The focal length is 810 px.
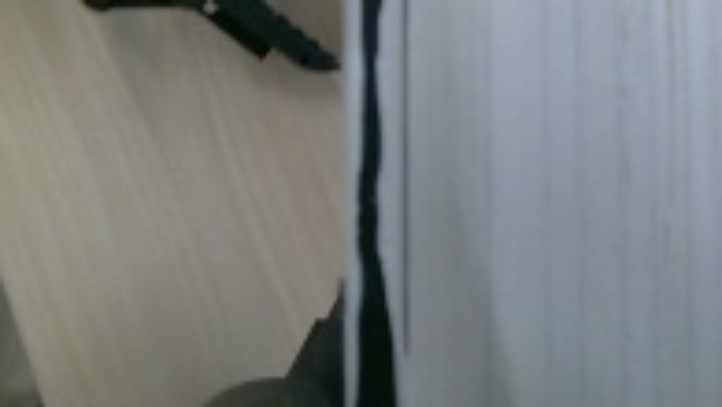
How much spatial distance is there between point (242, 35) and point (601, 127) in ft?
0.625

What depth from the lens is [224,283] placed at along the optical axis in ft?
0.883

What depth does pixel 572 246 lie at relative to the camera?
2.55 inches

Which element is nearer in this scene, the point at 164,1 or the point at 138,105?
the point at 164,1

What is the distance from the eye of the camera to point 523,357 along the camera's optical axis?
66 mm

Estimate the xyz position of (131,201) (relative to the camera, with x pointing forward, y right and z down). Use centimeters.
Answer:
(27.8, -7.1, 0.0)

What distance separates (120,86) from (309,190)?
0.232 ft

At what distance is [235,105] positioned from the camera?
0.274 m

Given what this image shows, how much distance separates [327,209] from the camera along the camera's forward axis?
264mm

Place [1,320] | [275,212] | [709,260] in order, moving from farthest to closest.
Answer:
[1,320], [275,212], [709,260]

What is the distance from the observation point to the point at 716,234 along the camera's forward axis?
6.2 cm

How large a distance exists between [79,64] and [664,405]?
25.8 cm

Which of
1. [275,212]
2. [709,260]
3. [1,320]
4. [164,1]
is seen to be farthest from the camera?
[1,320]

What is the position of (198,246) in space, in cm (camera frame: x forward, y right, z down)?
(27.2, -5.0, 1.4)

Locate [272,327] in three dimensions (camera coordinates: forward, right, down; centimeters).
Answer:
(26.4, -2.7, 3.9)

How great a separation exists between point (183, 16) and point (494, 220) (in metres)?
0.232

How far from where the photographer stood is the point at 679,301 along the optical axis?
63mm

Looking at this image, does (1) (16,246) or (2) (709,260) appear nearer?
(2) (709,260)

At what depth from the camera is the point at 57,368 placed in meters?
0.277

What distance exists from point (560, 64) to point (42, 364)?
25.0 cm

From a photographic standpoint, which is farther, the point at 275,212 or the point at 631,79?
the point at 275,212

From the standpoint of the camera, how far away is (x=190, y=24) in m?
0.279

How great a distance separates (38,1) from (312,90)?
96 millimetres
